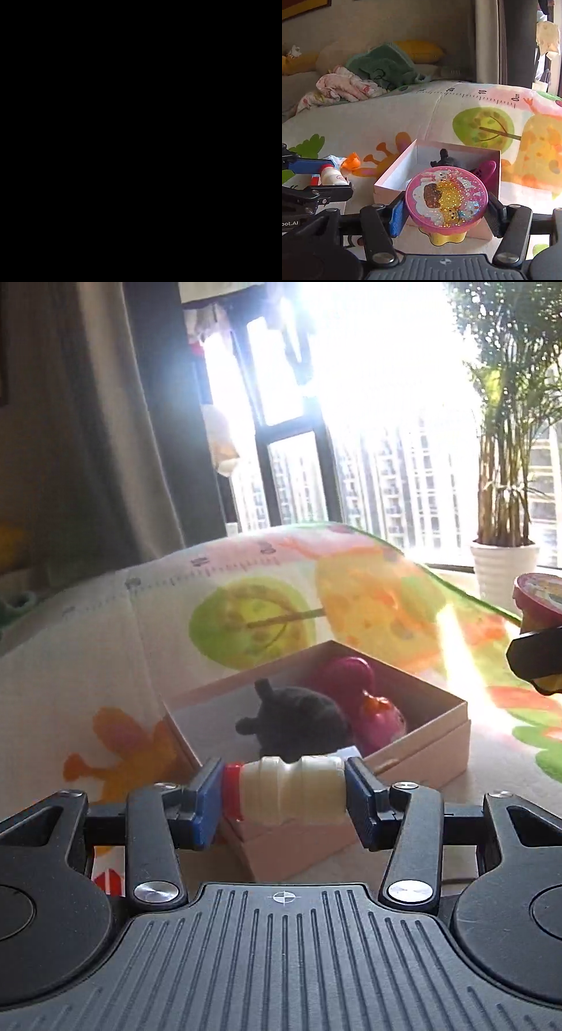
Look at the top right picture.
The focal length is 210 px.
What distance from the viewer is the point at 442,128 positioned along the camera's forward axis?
1.819 feet

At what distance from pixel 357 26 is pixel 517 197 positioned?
1470 millimetres

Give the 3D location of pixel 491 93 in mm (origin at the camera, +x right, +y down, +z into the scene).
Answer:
(203, -138, 595)

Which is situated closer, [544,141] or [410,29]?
[544,141]

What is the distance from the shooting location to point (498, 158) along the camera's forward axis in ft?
1.344

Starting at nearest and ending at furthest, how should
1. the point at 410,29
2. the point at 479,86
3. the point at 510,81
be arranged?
the point at 479,86
the point at 510,81
the point at 410,29

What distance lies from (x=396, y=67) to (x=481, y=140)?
0.735m

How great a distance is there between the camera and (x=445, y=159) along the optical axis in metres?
0.402

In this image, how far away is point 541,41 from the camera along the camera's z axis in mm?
1181

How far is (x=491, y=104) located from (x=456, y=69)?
566mm

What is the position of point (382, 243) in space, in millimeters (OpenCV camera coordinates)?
(-14, 35, 65)

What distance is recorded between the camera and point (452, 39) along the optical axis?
1.223 meters

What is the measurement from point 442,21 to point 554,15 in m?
2.798

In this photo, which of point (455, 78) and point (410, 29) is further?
point (410, 29)

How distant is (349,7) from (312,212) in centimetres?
160.4

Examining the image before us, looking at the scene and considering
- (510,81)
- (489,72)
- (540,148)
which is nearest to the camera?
(540,148)

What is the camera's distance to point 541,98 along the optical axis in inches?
22.25

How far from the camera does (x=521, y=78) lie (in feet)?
3.228

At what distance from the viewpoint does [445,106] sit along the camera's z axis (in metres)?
0.579

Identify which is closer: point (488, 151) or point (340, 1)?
point (488, 151)

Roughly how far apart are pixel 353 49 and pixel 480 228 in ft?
3.960

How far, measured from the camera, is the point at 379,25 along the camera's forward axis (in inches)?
50.73

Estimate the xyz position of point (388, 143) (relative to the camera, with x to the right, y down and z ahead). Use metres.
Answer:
(-0.091, 0.010, 0.565)
